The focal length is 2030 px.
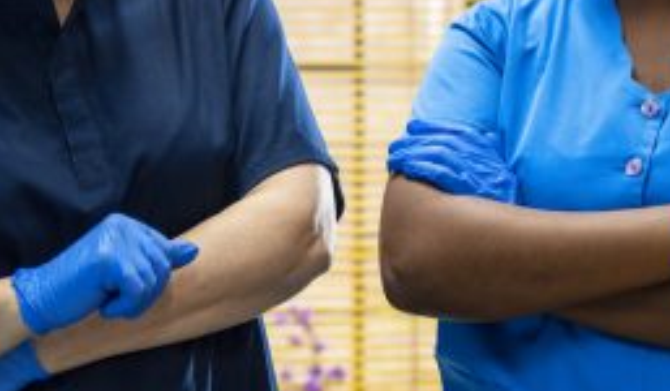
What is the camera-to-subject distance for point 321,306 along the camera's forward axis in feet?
14.1

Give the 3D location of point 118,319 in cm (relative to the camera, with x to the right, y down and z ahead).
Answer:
(-17, 10, 161)

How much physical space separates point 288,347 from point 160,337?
268 cm

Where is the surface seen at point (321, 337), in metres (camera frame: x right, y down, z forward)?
(-0.03, 0.30, 4.31)

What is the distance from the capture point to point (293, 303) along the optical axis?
4.30 meters

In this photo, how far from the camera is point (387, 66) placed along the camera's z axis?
430 cm

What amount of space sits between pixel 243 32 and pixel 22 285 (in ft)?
1.05

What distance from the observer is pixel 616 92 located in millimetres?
1691

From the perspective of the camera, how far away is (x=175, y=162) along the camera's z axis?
166 centimetres

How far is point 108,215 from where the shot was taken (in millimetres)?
1634

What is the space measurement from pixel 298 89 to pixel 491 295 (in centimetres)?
27

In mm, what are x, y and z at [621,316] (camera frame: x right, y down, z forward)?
(228, 97, 1615)

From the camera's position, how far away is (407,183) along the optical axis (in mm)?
1722

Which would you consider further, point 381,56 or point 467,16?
point 381,56

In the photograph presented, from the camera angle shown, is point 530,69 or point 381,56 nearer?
point 530,69

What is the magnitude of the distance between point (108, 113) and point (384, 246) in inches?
10.3

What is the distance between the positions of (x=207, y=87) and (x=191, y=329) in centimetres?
21

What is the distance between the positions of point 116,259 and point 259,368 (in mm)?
249

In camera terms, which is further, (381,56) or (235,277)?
(381,56)

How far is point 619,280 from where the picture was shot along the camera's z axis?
5.21 feet

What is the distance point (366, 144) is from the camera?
14.1 feet
